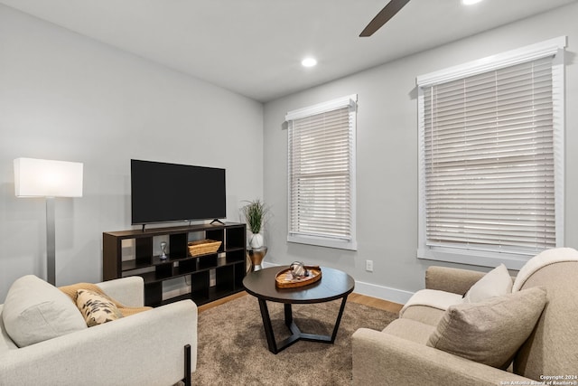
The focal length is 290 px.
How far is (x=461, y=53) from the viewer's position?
9.15 ft

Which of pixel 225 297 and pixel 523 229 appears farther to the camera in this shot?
pixel 225 297

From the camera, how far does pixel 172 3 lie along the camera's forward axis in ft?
7.45

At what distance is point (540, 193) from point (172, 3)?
3369 millimetres

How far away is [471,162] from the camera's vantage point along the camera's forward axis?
2701mm

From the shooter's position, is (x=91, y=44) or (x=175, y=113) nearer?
(x=91, y=44)

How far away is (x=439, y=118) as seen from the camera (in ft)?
9.50

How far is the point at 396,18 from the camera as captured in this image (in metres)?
2.47

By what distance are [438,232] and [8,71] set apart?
4.05 metres

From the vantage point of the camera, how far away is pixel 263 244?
170 inches

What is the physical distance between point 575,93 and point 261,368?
3129mm

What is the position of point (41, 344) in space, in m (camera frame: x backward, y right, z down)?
(-1.12, -0.97, 0.59)

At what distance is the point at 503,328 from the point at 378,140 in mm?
2553

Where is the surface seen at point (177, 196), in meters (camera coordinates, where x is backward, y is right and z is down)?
(-3.18, -1.24, 0.04)

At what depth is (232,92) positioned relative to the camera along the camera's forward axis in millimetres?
4113

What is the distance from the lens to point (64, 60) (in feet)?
8.54

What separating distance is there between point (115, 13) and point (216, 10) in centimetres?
85

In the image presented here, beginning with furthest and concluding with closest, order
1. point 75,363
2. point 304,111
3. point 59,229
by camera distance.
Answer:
point 304,111, point 59,229, point 75,363

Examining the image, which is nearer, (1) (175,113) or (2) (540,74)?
(2) (540,74)

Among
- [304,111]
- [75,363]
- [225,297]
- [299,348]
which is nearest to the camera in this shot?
[75,363]

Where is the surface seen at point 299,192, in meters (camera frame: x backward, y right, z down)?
(-4.12, 0.15, -0.01)

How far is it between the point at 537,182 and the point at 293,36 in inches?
98.4

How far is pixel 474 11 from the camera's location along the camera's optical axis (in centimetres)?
237
